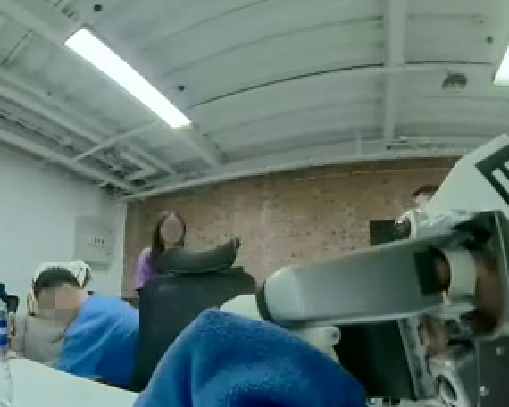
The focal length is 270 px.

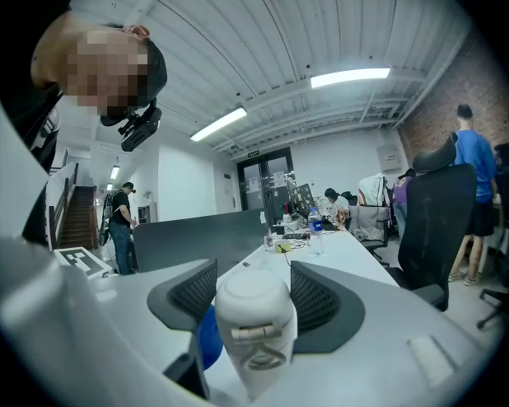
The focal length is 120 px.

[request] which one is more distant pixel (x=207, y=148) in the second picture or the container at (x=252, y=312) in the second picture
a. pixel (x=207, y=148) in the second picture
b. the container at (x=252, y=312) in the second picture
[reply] a
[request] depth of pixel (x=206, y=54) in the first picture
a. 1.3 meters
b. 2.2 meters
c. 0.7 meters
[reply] b
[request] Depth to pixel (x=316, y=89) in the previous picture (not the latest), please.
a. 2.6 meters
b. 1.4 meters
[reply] a
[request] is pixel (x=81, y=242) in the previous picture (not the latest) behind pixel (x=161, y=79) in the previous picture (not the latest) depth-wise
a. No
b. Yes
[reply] b
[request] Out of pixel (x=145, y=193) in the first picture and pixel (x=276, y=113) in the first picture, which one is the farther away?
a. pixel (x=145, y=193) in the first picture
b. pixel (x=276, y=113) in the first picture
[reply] a
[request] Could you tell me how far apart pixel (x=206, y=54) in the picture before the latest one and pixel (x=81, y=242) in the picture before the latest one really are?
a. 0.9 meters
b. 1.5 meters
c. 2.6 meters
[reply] c
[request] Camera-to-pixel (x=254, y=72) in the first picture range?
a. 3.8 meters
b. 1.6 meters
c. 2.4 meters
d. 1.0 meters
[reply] c
